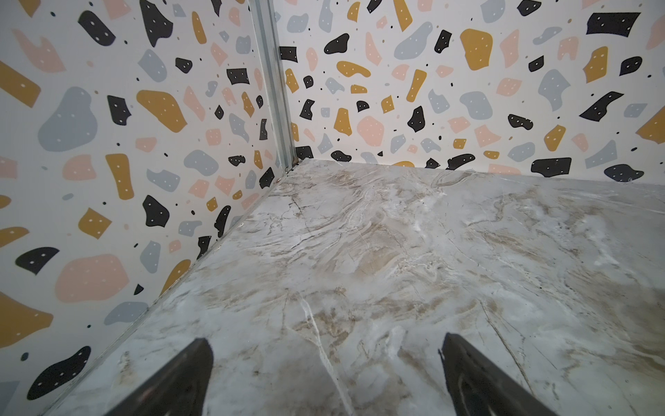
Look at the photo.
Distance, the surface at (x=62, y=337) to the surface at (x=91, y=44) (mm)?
267
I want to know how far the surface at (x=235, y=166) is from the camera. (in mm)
410
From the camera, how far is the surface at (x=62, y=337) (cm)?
22.9
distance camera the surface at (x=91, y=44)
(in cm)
22.3
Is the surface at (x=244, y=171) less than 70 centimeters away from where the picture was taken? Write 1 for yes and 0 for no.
1
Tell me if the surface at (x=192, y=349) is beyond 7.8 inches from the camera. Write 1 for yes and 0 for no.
0
